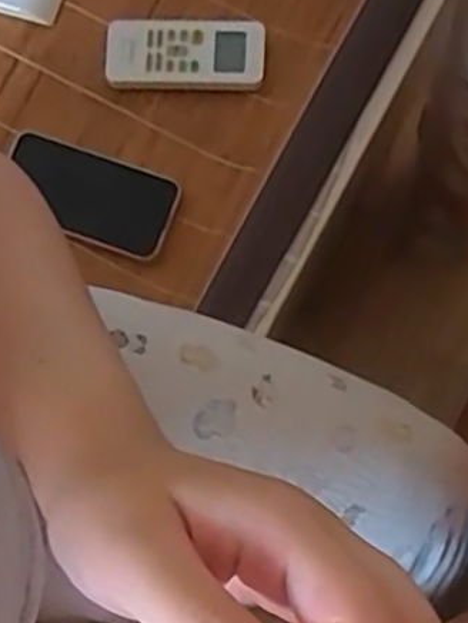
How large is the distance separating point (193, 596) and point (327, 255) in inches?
41.79

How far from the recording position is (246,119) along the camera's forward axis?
2.397 feet

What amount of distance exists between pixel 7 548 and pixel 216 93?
0.44 meters

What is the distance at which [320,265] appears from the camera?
1.25 m

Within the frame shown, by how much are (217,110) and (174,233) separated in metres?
0.11

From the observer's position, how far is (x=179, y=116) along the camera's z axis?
733 millimetres

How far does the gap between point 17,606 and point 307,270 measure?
86.5cm

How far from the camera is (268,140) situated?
2.373 feet

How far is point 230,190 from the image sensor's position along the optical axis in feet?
2.33

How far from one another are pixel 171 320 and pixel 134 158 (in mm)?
208

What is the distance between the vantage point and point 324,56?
74.0cm

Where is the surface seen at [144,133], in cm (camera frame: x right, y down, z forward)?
(-7.5, -14.6, 73.3)

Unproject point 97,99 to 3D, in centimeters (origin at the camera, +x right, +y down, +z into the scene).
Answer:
(-11.5, -17.5, 73.9)

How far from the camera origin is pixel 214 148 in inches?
28.40

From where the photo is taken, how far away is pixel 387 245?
119.8 centimetres

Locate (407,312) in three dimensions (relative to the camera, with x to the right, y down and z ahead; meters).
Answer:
(0.242, 0.006, 1.182)

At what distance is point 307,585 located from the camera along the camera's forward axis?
20.4cm

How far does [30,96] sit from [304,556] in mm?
621
